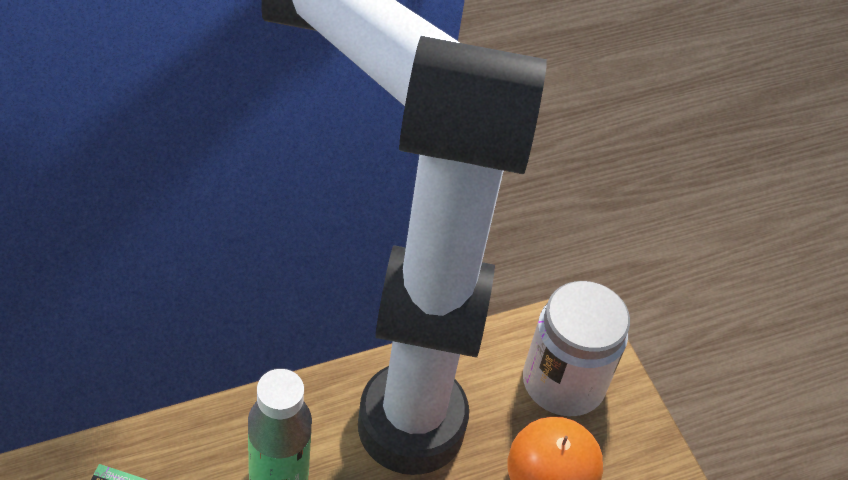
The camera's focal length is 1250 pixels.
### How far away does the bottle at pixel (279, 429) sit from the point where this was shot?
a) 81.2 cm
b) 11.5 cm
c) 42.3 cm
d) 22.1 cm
a

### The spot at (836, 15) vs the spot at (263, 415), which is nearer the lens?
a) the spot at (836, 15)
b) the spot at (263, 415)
b

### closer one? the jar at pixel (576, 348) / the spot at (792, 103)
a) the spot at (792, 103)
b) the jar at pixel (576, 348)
b

